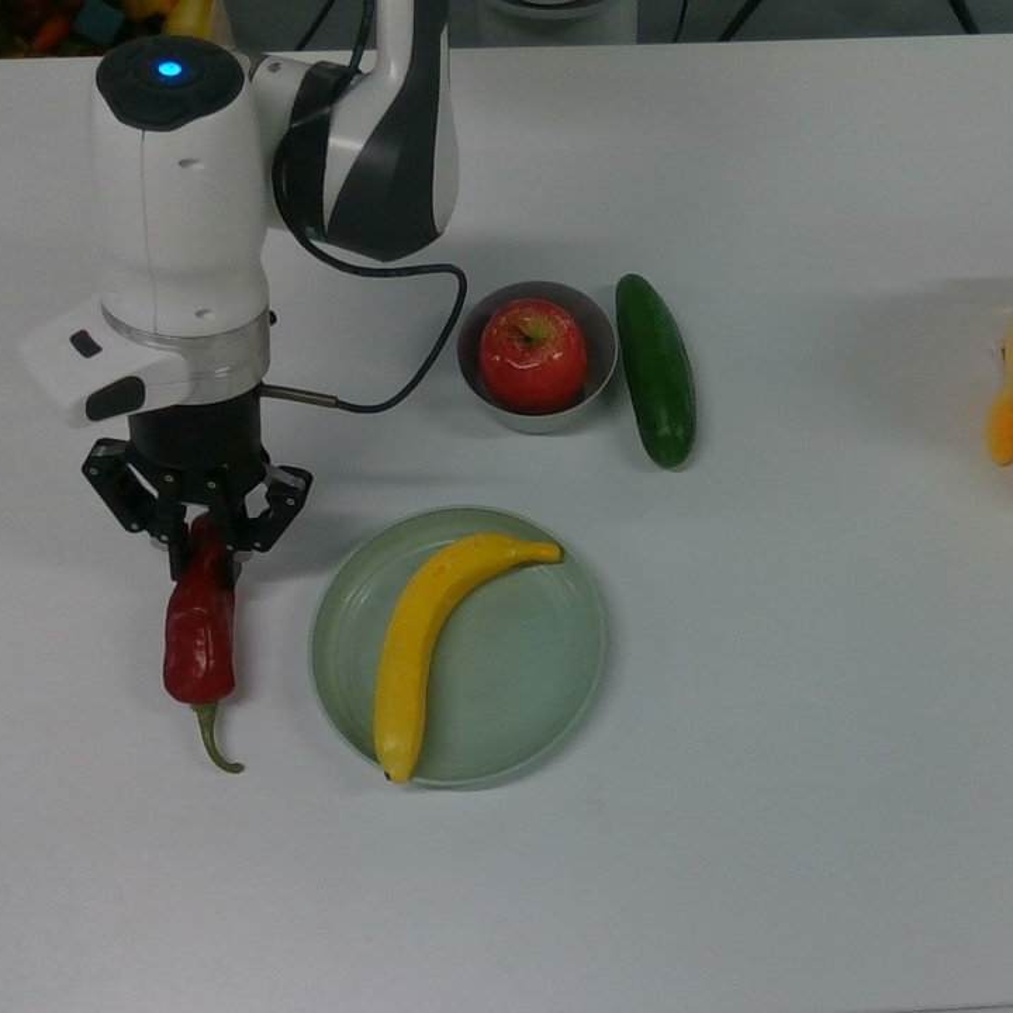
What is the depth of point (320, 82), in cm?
69.4
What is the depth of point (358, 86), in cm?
69.5
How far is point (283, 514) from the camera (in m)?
0.794
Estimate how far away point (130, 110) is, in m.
0.595
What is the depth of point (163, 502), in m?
0.785
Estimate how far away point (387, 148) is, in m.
0.687
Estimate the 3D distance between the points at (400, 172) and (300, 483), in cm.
21.7
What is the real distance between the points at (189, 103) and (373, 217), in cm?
12.5
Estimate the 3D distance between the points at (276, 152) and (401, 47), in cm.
9.0
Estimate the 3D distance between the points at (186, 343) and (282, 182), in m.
0.105
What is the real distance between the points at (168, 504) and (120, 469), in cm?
3.6
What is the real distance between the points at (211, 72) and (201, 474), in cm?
25.9
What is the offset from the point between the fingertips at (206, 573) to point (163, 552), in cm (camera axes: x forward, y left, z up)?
-2.3, 2.0, 1.5
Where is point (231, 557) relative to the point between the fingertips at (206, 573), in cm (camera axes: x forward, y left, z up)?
-2.1, -2.4, 1.1
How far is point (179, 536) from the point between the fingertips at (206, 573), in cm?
3.9
